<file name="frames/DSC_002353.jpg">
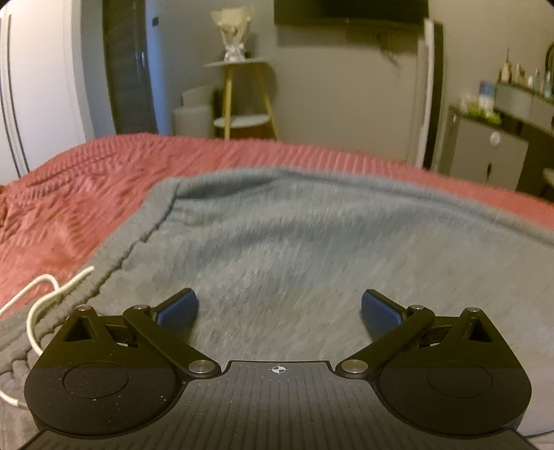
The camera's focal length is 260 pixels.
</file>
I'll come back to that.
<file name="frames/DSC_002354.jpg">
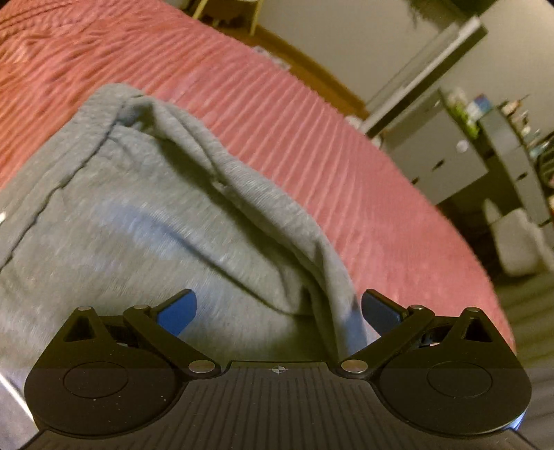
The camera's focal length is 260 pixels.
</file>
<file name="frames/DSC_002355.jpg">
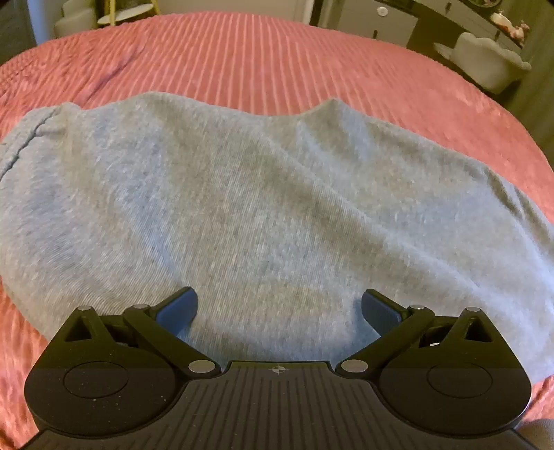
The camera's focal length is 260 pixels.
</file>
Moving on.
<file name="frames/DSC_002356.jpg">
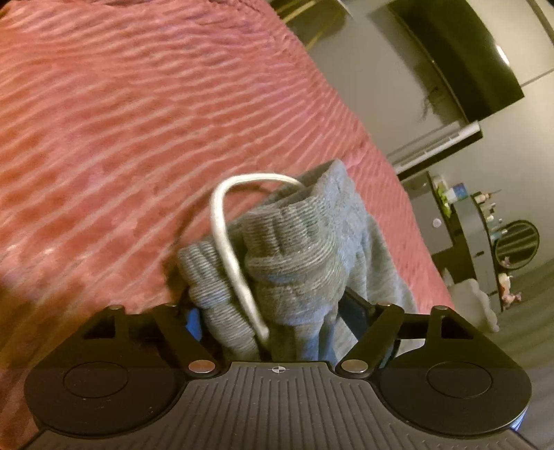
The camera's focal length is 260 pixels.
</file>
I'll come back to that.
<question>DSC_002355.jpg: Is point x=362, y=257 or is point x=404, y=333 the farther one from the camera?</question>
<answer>point x=362, y=257</answer>
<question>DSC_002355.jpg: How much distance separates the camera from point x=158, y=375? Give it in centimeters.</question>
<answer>approx. 5 cm</answer>
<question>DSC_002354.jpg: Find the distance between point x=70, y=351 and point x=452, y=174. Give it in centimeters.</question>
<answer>approx. 158 cm</answer>
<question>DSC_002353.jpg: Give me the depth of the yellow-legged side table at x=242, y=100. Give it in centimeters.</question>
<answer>approx. 193 cm</answer>
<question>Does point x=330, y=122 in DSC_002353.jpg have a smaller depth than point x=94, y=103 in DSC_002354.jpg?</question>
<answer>no</answer>
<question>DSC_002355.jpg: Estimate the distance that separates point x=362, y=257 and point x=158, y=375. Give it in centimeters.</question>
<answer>approx. 14 cm</answer>
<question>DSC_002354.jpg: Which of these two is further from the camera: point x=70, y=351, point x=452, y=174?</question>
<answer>point x=452, y=174</answer>
